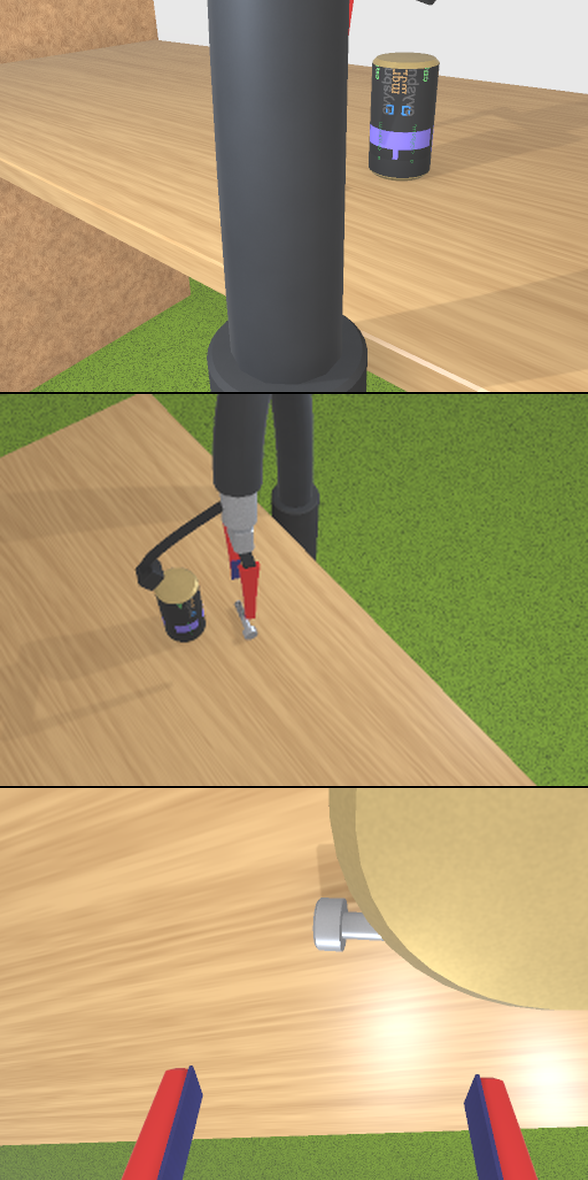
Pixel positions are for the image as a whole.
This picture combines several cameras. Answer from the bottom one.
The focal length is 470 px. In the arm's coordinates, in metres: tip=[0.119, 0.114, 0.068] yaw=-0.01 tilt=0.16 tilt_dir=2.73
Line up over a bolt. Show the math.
Bolt: pixel (338, 925)
Spot straight below the gripper: (365, 929)
Error right in the picture ≈ -0.011 m
Error up in the picture ≈ 0.004 m
Picture right, in the arm's axes = (cos(yaw), sin(yaw)) = (cos(-0.01), sin(-0.01)) = (1.000, -0.010)
Picture up, in the arm's axes = (-sin(yaw), cos(yaw)) = (0.010, 1.000)
Move = error right × picture right + error up × picture up = -0.011 × (1.000, -0.010) + 0.004 × (0.010, 1.000) = (-0.011, 0.004) m
New position = tip + move = (0.119, 0.114) + (-0.011, 0.004) = (0.108, 0.118) m
Distance to move = √((-0.011)² + 0.004²) = 0.012 m
Already lined up (within 0.02 m)? 0.012 < 0.02, so yes
